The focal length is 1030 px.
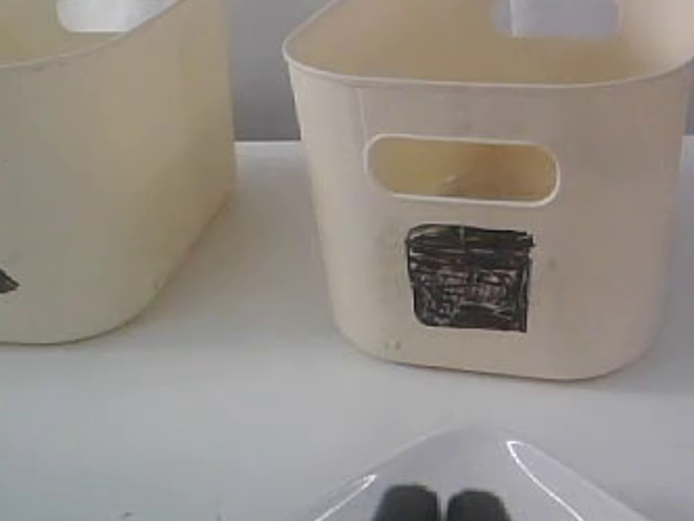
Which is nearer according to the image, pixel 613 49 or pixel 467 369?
pixel 467 369

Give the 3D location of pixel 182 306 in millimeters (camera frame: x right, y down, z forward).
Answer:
(-89, 25, 573)

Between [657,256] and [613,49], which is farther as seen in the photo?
[613,49]

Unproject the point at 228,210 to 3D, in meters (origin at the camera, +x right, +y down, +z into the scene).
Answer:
(-0.076, -0.032, 0.678)

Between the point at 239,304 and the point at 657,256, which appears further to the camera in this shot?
the point at 239,304

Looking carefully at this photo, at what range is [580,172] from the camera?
1.311ft

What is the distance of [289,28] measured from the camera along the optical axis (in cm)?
77.8

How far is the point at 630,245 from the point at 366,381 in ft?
0.47

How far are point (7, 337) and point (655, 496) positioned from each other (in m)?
0.33

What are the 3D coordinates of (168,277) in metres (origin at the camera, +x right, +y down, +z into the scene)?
(-0.100, 0.010, 0.594)

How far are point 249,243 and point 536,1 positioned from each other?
23.4cm

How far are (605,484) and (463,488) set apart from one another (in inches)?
2.36

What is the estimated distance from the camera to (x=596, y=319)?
448mm

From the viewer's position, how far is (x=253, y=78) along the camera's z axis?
79.9cm

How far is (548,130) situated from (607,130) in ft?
0.07

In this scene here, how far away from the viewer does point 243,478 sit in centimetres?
43.7

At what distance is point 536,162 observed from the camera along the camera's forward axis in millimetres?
606

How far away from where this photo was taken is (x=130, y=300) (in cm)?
55.0

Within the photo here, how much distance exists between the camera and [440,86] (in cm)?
38.6

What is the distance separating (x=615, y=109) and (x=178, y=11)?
26.4 centimetres

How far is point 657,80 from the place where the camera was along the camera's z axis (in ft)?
1.25
